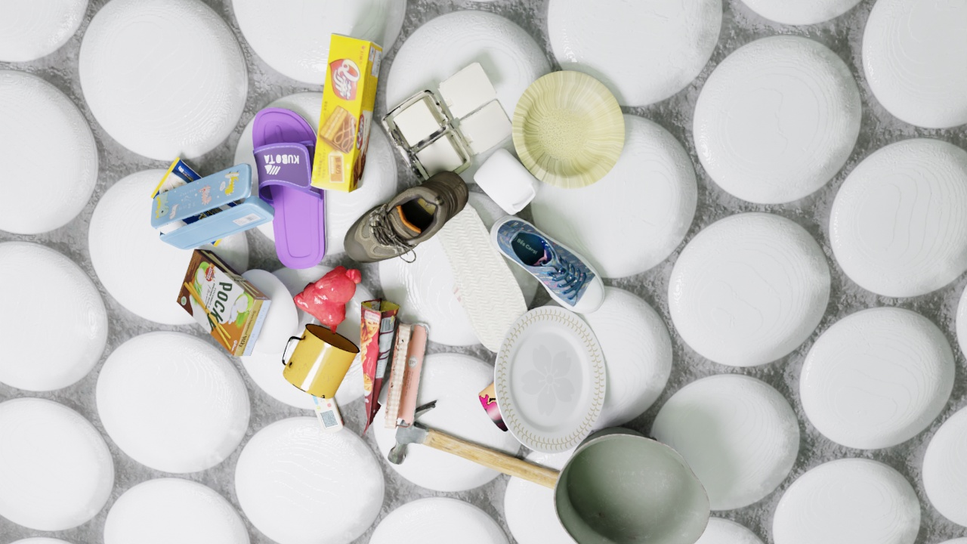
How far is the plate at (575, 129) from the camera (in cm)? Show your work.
Edges: (568, 70), (568, 188)
Real span across the view ~ 18.8 cm
Span in pixels = 188 - 70 = 118 px
Focal length ~ 690 px
Depth = focal length * real span / span in pixels = 690 * 18.8 / 118 = 109.9 cm
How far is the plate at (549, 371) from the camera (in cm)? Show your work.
Edges: (549, 306), (549, 454)
Real span across the view ~ 24.6 cm
Span in pixels = 454 - 306 = 148 px
Depth = focal length * real span / span in pixels = 690 * 24.6 / 148 = 114.7 cm
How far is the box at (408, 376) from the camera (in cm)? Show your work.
Edges: (411, 325), (394, 428)
Real span across the view ~ 18.0 cm
Span in pixels = sqrt((411 - 394)**2 + (428 - 325)**2) = 104 px
Depth = focal length * real span / span in pixels = 690 * 18.0 / 104 = 119.4 cm
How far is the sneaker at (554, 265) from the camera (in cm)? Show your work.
Edges: (500, 219), (600, 306)
Real span across the view ~ 21.5 cm
Span in pixels = sqrt((600 - 500)**2 + (306 - 219)**2) = 133 px
Depth = focal length * real span / span in pixels = 690 * 21.5 / 133 = 111.5 cm
